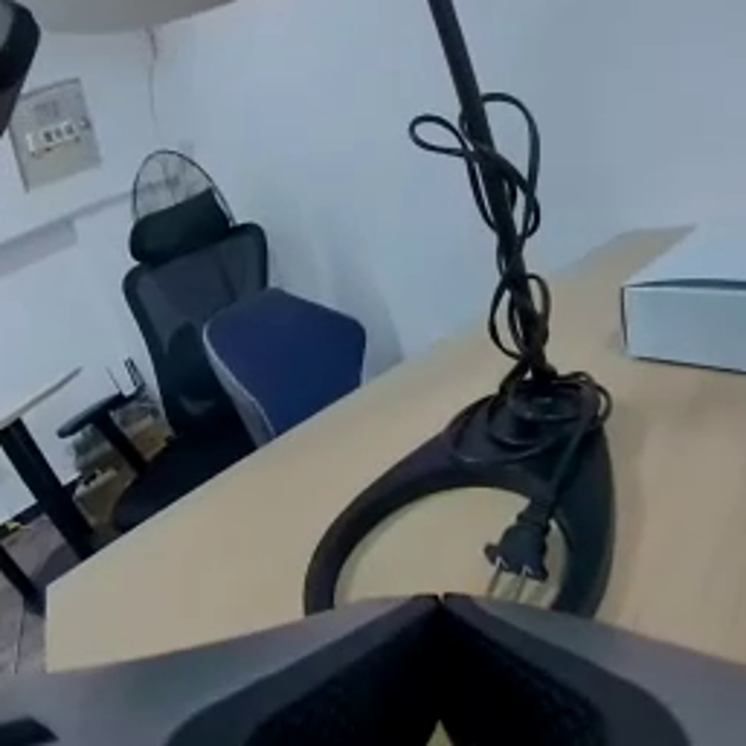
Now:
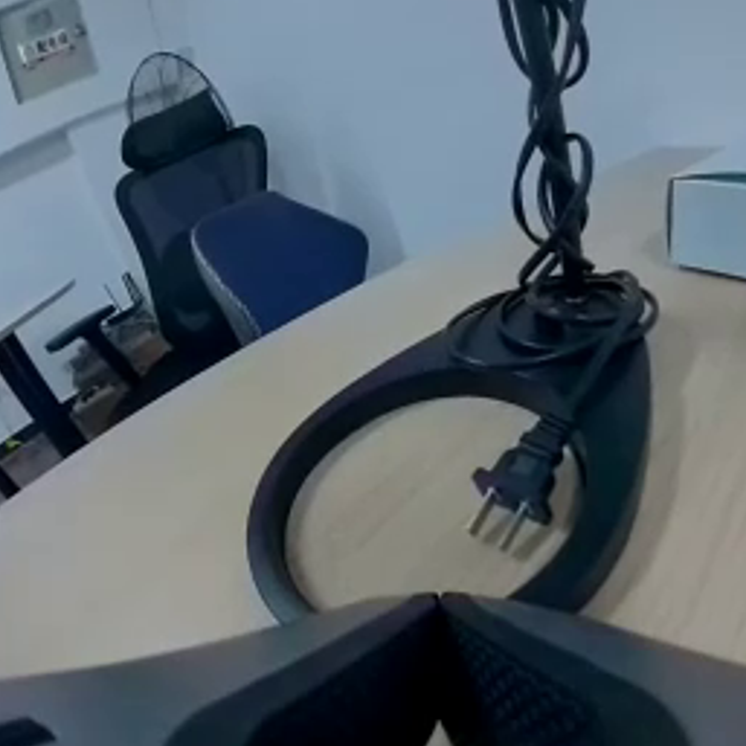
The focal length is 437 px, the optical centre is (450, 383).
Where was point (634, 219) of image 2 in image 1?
[599, 315]
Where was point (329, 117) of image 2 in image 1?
[324, 213]
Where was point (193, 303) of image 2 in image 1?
[198, 392]
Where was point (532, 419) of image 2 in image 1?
[523, 501]
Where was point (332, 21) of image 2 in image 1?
[324, 125]
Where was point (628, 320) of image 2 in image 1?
[589, 415]
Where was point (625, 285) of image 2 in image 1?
[583, 385]
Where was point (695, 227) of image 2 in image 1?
[644, 326]
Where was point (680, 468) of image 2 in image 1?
[634, 531]
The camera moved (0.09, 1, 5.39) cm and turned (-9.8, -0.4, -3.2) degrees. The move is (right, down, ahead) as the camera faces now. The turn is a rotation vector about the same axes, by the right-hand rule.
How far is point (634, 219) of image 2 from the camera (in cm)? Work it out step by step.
Same point in image 1: (599, 315)
Lens distortion: too large to triangulate
Depth ≈ 37.6 cm
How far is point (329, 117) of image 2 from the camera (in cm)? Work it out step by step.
Same point in image 1: (324, 213)
Lens distortion: too large to triangulate
Depth ≈ 131.5 cm
